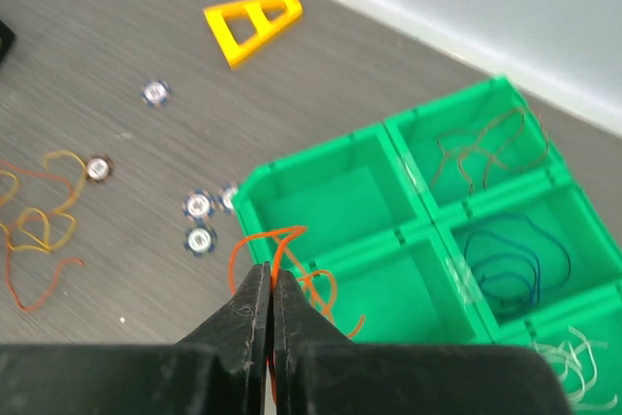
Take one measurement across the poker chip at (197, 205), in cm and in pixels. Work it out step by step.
Real size ≈ 3.9 cm
Edge pixels: (184, 212), (213, 198)
Size in the image = √((213 − 184)² + (212 − 198)²) = 32 px
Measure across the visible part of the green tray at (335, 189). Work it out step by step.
Real size ≈ 18.1 cm
Edge pixels: (244, 231), (404, 173)
Size in the image = √((404 − 244)² + (231 − 173)²) = 170 px
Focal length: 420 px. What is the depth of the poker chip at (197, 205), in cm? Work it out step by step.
Distance from the camera = focal length × real size / size in the image = 420 × 3.9 / 32 = 51.2 cm
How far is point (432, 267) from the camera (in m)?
0.418
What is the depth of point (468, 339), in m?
0.388
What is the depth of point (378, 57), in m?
0.553
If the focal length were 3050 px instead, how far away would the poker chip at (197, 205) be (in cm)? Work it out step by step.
Distance from the camera = focal length × real size / size in the image = 3050 × 3.9 / 32 = 371.7 cm
